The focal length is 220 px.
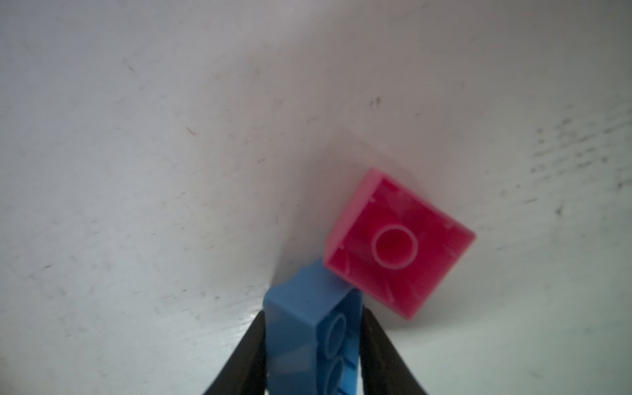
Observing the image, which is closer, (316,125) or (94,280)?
(316,125)

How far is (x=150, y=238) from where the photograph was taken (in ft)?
0.320

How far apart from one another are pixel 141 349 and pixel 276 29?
0.492ft

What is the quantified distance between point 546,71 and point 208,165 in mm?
121

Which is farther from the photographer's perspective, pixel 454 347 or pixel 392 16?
pixel 454 347

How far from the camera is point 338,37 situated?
76mm

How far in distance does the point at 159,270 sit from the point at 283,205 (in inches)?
2.57

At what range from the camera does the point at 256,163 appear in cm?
8.7

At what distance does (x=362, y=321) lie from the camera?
0.088 meters

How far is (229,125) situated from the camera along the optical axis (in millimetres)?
85

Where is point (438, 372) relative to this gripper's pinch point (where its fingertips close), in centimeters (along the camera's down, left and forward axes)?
(2.3, -5.5, 0.3)

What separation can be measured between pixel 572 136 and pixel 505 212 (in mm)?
31

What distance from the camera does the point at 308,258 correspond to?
0.094 meters

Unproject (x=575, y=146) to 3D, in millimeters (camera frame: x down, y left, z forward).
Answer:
(-15, -89, 75)

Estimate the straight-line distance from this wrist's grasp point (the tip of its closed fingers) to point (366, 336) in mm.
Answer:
24

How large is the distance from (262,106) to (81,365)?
0.159 meters

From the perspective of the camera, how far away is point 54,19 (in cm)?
8.3

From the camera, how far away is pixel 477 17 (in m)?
0.071

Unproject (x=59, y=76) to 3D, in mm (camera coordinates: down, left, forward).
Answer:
(-44, 100, 87)

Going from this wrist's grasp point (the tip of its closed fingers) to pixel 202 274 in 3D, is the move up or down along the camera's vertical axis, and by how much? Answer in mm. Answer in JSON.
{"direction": "up", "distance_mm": 18}

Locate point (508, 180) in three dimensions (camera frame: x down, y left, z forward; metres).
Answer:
(-0.005, -0.070, 0.079)

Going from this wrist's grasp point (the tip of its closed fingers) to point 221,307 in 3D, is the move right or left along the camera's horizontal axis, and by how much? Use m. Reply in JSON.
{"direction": "left", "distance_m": 0.044}

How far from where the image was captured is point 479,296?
0.089 meters
